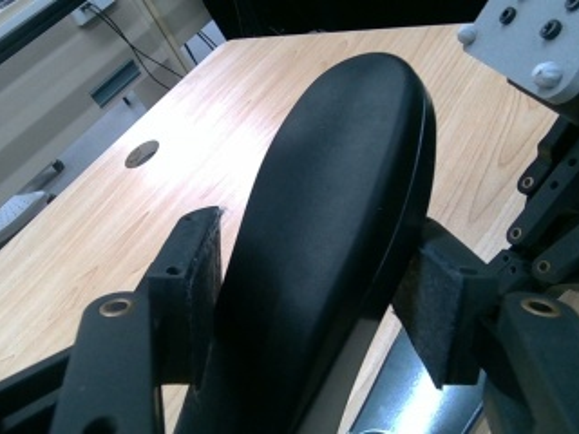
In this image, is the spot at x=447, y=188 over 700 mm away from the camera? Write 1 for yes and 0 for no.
0
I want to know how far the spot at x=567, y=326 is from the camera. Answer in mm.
64
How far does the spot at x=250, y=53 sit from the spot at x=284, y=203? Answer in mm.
510
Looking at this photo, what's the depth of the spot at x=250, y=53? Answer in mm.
543
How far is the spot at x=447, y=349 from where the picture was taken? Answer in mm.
77
